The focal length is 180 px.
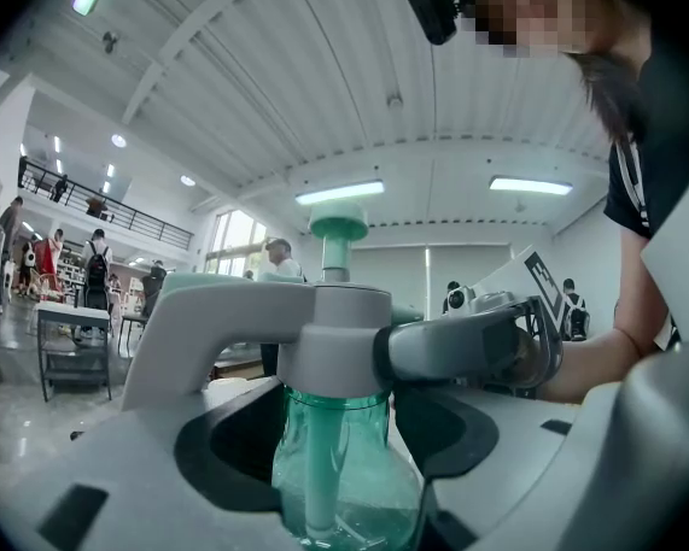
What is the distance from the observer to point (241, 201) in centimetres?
263.6

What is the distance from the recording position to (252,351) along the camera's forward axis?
274.6cm

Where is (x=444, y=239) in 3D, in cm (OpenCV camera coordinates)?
(197.4, -72.8, 334.6)

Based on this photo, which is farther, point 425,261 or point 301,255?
point 301,255

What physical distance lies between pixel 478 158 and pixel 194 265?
7.850 meters

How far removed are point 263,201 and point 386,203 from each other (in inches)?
84.64

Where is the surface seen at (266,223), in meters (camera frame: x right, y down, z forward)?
(-1.490, -1.010, 3.256)

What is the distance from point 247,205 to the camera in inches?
108.15

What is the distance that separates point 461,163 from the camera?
1.843 m

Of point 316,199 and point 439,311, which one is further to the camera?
point 439,311

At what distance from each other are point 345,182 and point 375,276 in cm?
199.3

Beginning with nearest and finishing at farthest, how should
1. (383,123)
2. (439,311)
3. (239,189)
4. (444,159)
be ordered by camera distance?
(383,123)
(444,159)
(239,189)
(439,311)

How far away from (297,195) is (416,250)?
254.9cm

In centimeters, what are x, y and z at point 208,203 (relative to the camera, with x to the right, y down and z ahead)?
(-502.3, -277.5, 556.6)

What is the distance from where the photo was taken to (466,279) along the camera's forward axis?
10.620ft

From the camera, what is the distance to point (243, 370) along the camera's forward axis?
2.255 m

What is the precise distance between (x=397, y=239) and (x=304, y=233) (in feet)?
7.093

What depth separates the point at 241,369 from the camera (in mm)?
2236

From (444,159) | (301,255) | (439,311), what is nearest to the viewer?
(444,159)

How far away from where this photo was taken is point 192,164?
68.86 inches

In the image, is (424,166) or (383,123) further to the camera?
(424,166)

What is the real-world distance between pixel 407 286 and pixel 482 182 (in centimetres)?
222.9

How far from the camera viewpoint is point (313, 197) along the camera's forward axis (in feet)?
7.562
